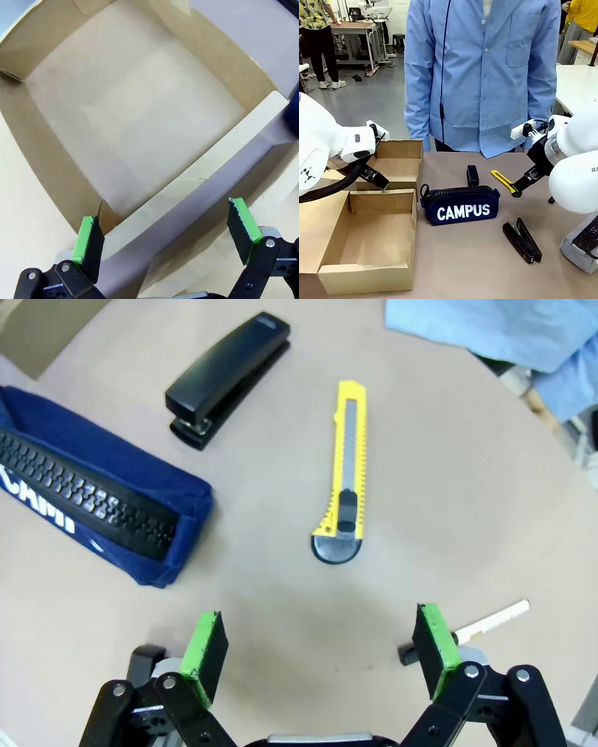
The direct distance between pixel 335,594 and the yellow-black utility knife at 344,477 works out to 9 cm.
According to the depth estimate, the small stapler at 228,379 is 21 cm from the camera.
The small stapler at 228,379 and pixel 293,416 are 6 cm apart.
